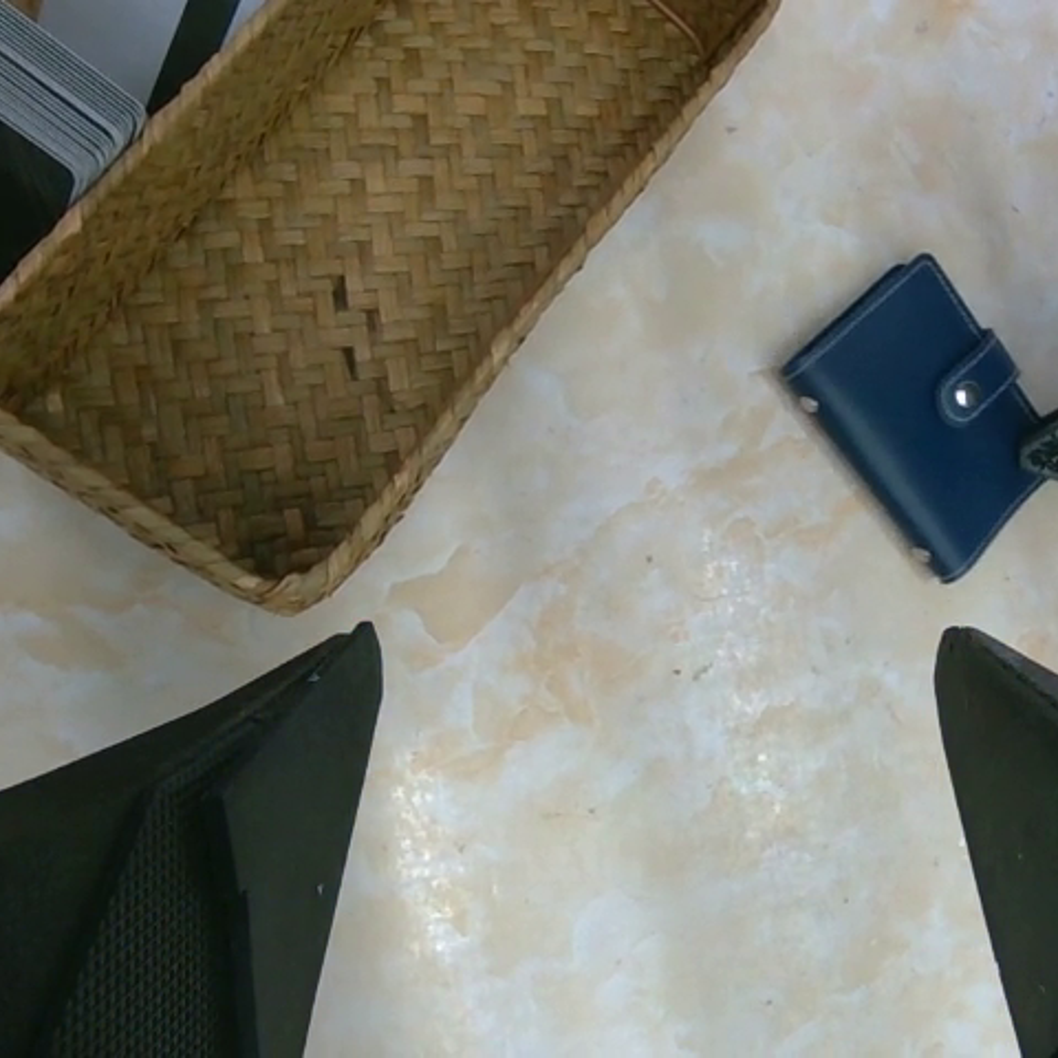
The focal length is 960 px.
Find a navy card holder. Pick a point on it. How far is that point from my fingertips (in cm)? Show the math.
Where the fingertips would meet: pixel (654, 653), depth ≈ 14.9 cm
Navy card holder: pixel (902, 375), depth ≈ 35.6 cm
Forward = object depth - fingertip depth = 35.6 - 14.9 = 20.7 cm
Right of the fingertips ≈ 9.3 cm
Down from the fingertips ≈ -7.7 cm
Straight-line distance = √(forward² + right² + down²) = √(20.7² + 9.3² + (-7.7)²) = 24.0 cm
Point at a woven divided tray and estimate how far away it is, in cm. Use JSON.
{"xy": [232, 353], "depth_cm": 29.7}
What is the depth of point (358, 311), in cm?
31.0
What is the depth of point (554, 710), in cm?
32.4
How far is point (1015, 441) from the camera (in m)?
0.37
